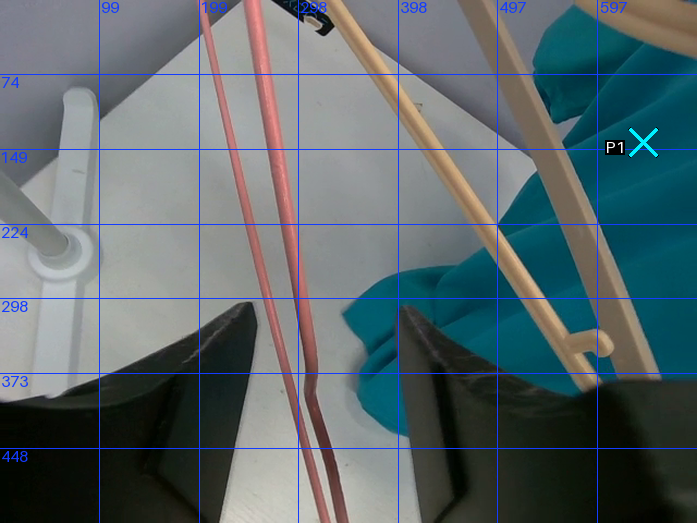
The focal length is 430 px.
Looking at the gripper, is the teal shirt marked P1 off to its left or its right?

right

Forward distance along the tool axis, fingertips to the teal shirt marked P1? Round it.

6 inches

